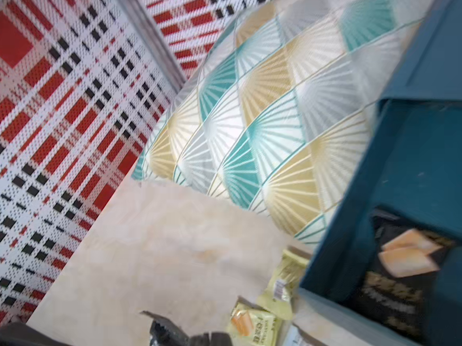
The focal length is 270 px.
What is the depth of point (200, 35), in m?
0.69
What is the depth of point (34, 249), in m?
0.63
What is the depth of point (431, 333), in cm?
16.2
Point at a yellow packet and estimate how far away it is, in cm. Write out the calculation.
Location: (273, 300)
Edge pixels: (272, 312), (304, 254)
Size in the image = sqrt((304 - 272)^2 + (312 - 254)^2) = 66 px
Physical size: about 8.4 cm
Distance from the camera = focal length * physical size / size in the image = 270 * 8.4 / 66 = 34.4 cm
